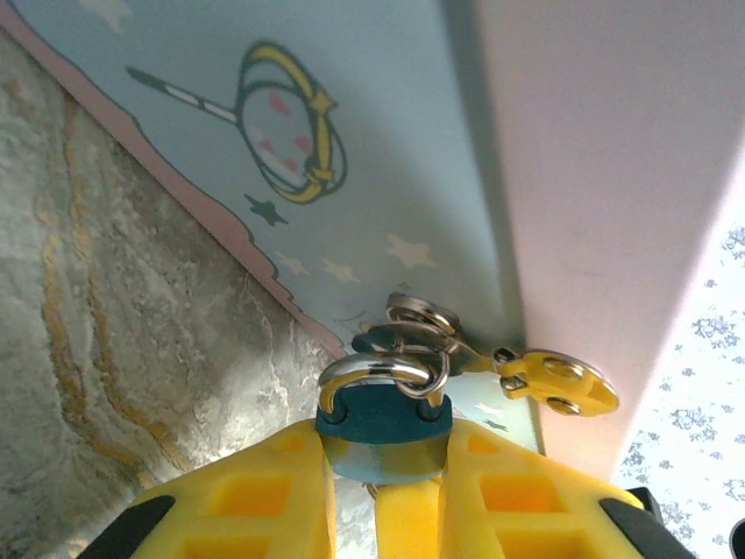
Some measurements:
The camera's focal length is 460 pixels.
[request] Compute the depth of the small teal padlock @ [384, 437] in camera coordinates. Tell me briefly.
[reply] The depth is 3.2 inches.
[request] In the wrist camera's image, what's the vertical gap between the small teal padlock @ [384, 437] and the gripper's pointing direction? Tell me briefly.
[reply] It's 0.4 inches up.
